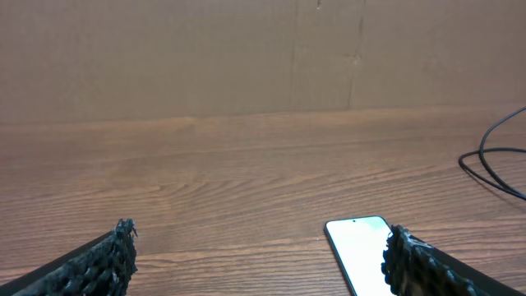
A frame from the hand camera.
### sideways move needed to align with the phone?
Just about 108 millimeters right.

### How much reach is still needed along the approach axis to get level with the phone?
161 millimeters along the approach axis.

